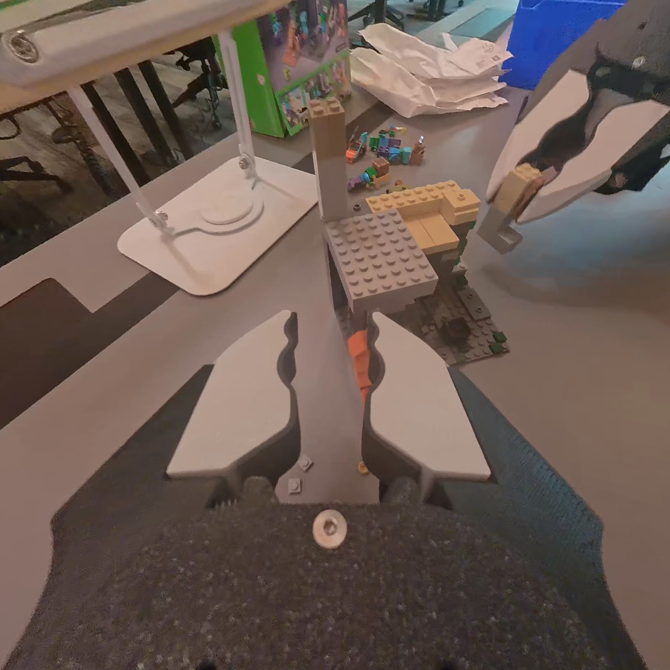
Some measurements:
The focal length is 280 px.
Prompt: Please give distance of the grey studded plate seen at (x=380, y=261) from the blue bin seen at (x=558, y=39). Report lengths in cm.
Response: 56 cm

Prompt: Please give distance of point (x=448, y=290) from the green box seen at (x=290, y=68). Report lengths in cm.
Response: 38 cm

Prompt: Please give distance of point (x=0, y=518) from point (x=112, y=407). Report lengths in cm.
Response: 9 cm

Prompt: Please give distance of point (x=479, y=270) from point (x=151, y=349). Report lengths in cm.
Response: 32 cm

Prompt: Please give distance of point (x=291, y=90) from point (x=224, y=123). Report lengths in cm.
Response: 207 cm

